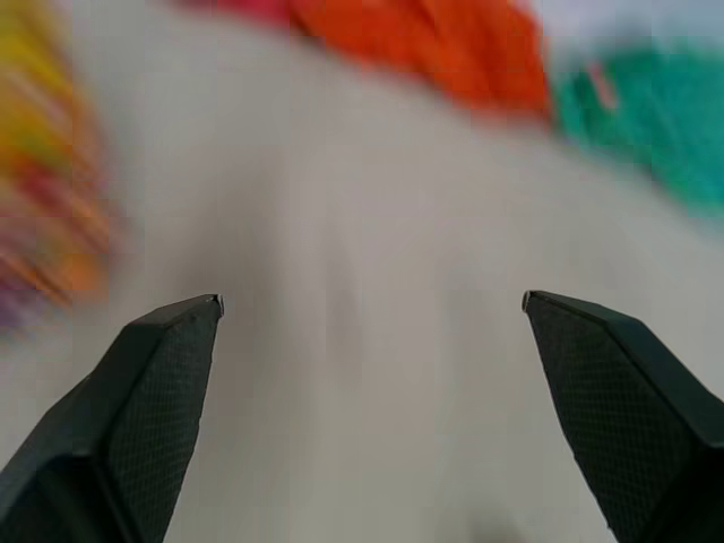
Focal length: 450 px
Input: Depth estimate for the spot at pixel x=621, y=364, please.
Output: 6.8 cm.
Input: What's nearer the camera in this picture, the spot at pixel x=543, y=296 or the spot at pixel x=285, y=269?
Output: It looks like the spot at pixel x=543, y=296 is nearer.
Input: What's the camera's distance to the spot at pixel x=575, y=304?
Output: Roughly 8.7 cm.
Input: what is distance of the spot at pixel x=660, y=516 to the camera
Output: It's roughly 6.1 cm from the lens.
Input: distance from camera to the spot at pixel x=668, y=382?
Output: The spot at pixel x=668, y=382 sits about 6.3 cm away.
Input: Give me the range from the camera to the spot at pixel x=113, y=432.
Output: About 5.7 cm.
